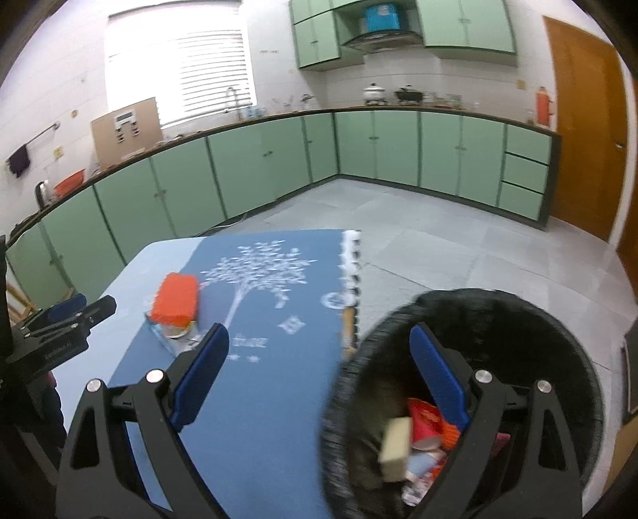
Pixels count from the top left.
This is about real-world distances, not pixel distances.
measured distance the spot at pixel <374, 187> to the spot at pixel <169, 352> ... 2196 mm.
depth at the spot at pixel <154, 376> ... 62 mm.
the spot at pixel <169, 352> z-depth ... 267 mm.
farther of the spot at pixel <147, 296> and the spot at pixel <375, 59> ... The spot at pixel <375, 59>.
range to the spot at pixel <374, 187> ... 2179 mm.
